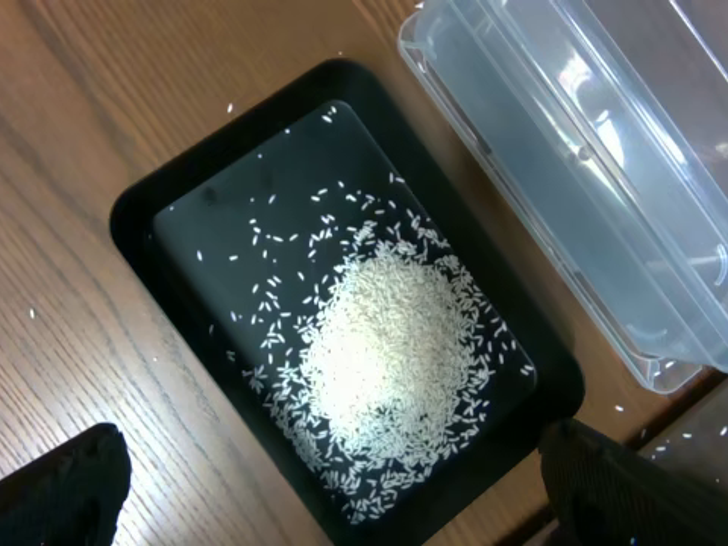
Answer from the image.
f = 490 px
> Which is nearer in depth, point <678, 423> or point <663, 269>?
Point <663, 269>.
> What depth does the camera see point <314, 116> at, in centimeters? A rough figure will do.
Around 34 cm.
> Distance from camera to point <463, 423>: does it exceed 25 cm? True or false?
True.
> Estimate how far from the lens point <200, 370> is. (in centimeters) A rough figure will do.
Around 31 cm.
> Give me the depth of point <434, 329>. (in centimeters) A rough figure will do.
Around 34 cm.
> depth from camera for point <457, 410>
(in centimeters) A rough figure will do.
Around 34 cm.
